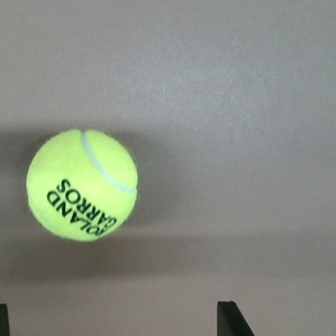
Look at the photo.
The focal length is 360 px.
what correction lines the end effector up with the ball at pixel (82, 186)? horizontal and vertical
Roughly is fine. Tell me briefly.

Needs 0.02 meters left and 0.05 meters up to point at the ball at pixel (82, 186).

What distance separates the ball at pixel (82, 186) from the camera? Roughly is fine. Tell me briefly.

About 0.20 meters.

